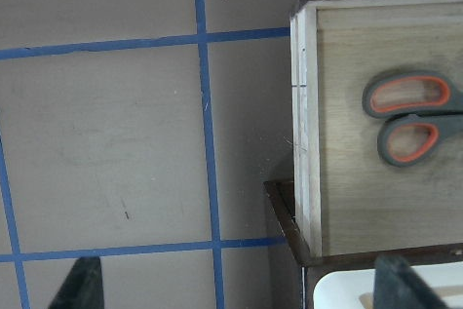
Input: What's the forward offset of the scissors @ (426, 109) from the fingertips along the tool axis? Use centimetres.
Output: 22.4 cm.
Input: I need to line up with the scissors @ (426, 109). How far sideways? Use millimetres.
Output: 163 mm right.
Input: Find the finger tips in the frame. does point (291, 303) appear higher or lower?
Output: Lower.
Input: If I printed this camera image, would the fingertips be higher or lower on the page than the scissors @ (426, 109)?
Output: Lower.
